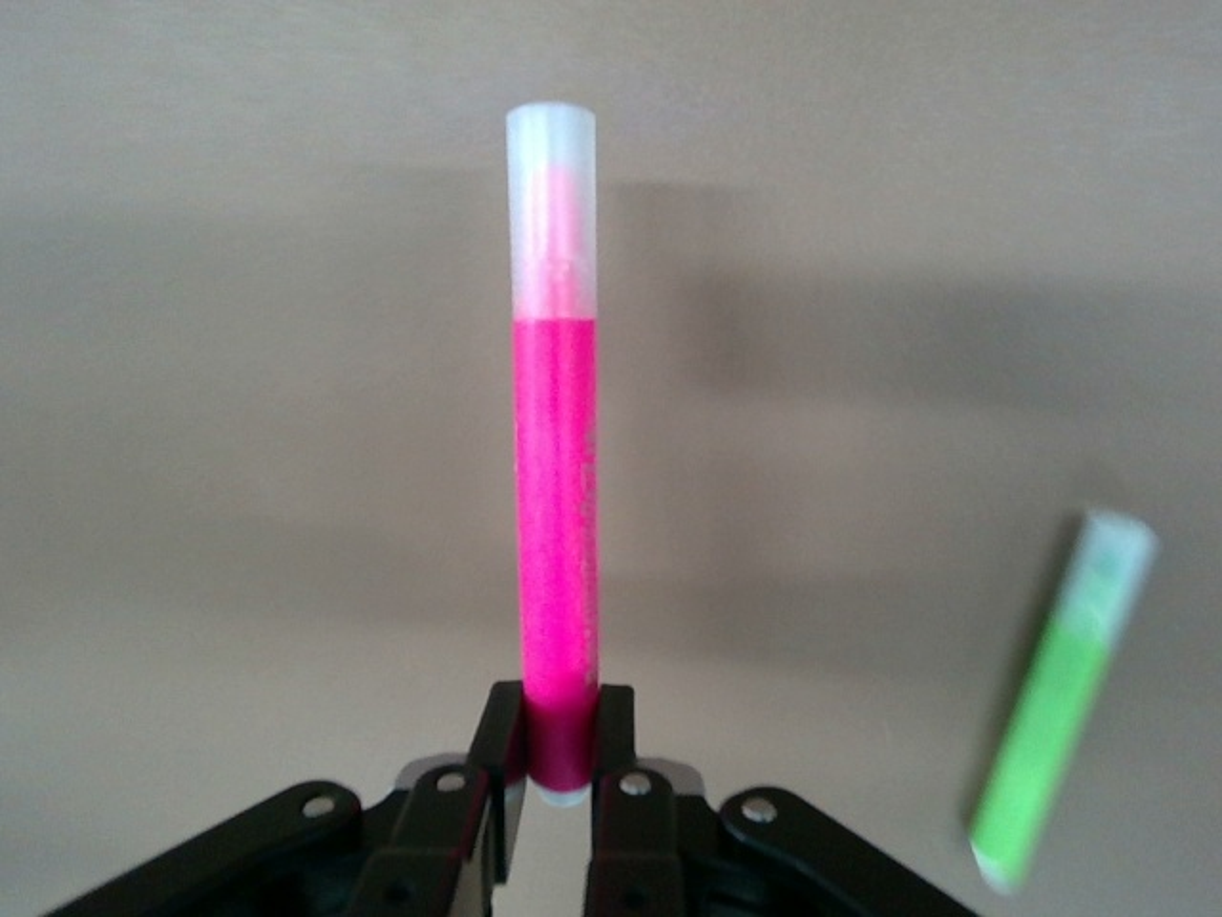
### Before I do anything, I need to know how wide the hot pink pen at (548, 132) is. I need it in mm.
14 mm

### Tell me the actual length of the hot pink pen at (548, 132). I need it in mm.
126 mm

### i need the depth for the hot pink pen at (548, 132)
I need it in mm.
122 mm

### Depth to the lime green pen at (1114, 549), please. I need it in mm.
206 mm

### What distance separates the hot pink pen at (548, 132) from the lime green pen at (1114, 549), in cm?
19.0 cm

